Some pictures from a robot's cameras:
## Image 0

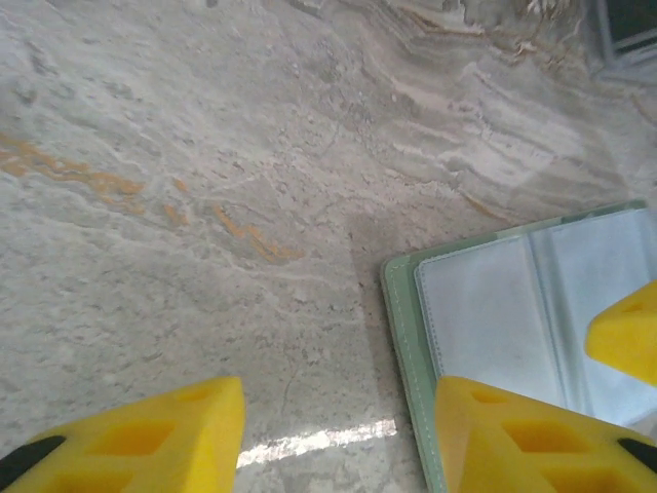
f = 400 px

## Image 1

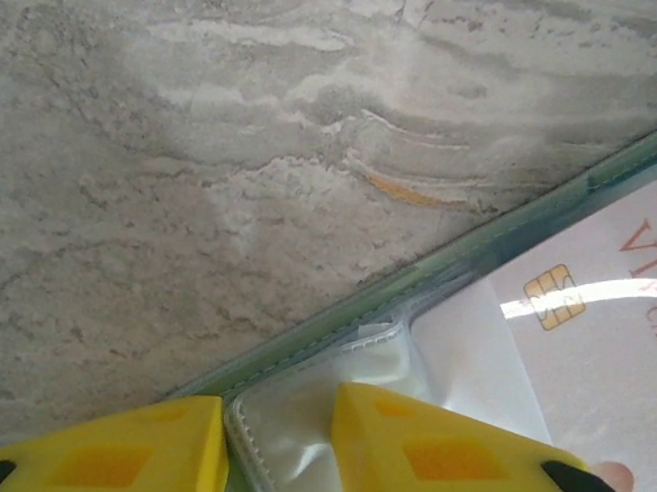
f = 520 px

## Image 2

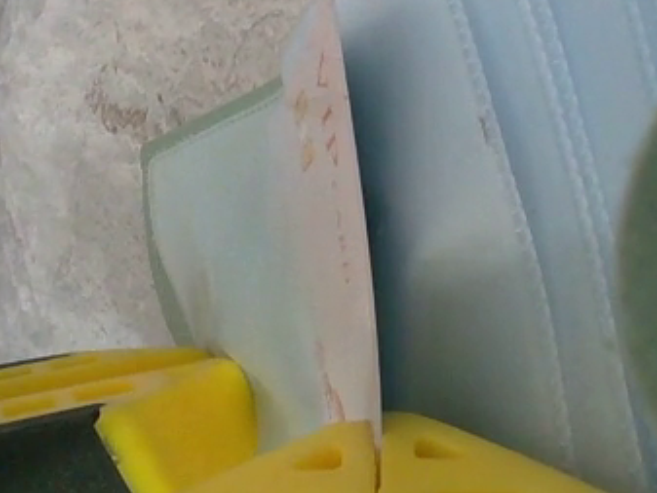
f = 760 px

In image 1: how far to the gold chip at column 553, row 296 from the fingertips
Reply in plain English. I'd put it at 6.2 centimetres.
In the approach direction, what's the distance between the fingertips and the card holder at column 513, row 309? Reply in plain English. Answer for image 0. Approx. 7.3 centimetres.
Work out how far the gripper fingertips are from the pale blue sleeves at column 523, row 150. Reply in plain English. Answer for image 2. 4.3 centimetres in a straight line.
